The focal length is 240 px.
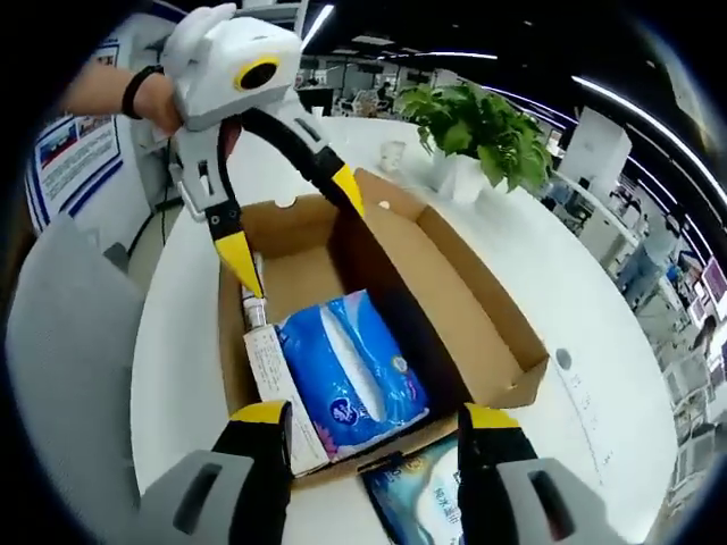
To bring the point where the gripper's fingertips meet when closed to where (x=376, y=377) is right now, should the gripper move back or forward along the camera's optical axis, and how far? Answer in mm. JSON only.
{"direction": "forward", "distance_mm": 48}

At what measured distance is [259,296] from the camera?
14.6cm

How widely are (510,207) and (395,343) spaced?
2.165ft

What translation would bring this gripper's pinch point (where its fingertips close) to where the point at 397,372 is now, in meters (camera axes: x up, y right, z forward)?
(-0.007, 0.007, 0.053)

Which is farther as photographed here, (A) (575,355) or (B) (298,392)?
(A) (575,355)

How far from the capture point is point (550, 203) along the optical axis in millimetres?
2705

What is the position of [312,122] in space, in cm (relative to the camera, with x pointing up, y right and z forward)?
(13.1, -4.7, 14.5)

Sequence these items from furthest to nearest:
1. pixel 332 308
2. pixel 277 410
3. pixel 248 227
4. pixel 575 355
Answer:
1. pixel 575 355
2. pixel 248 227
3. pixel 332 308
4. pixel 277 410

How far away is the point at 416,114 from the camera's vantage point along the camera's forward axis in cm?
42.1

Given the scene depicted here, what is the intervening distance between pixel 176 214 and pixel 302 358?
2.36 meters

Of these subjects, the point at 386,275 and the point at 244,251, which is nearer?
the point at 244,251

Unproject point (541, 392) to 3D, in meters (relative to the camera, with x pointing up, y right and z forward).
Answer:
(-0.133, 0.225, 0.245)

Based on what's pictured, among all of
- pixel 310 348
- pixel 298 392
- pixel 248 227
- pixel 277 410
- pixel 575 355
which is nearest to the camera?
pixel 277 410

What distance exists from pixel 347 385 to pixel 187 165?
187 mm

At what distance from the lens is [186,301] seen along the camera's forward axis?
0.24 metres

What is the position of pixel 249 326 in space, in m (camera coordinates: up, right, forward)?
(-0.035, -0.132, 0.228)

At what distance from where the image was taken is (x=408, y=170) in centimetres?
62.7

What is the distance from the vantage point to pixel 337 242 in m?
0.33

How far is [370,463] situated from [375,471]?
41 mm

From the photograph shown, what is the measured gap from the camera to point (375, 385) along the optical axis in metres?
0.17

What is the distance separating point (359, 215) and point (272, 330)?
0.388 feet

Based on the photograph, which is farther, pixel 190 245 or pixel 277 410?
pixel 190 245

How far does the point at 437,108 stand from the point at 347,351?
51.8 cm

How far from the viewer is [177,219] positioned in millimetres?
347

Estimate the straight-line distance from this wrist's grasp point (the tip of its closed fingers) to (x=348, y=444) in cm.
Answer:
6.1

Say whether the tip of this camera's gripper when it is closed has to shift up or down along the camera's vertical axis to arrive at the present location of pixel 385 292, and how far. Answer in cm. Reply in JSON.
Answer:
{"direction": "up", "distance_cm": 5.6}

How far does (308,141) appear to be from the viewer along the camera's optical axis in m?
0.15
